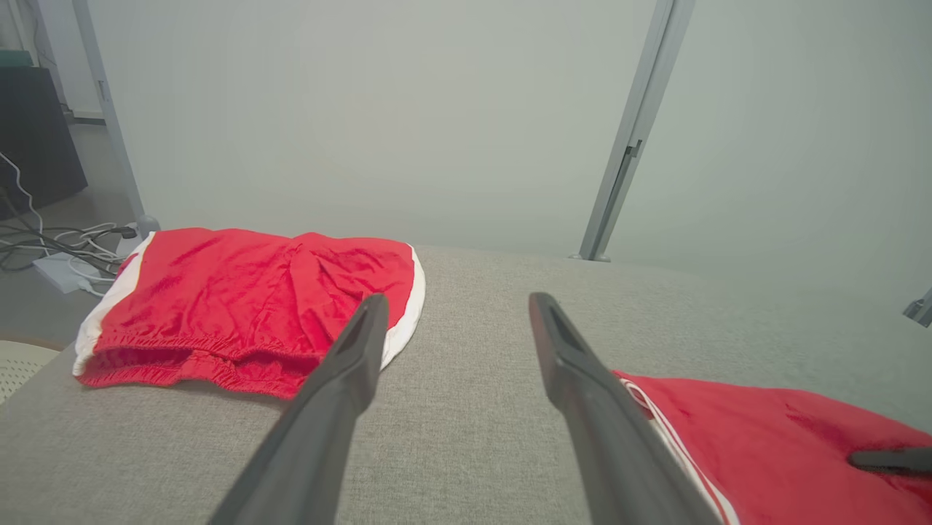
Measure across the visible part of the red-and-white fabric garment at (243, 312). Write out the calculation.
Physical size ~ 27.4 cm
Edge pixels: (100, 303), (416, 323)
Apparent size = sqrt((416 - 100)**2 + (323 - 303)**2) = 317 px
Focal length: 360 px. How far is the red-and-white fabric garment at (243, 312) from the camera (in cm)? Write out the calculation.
Distance from the camera = focal length * physical size / apparent size = 360 * 27.4 / 317 = 31.1 cm
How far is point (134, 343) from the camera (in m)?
0.243
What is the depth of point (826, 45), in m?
0.613
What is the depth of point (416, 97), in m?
0.640
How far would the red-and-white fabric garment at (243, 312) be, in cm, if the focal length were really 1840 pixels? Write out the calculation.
Distance from the camera = focal length * physical size / apparent size = 1840 * 27.4 / 317 = 159.0 cm
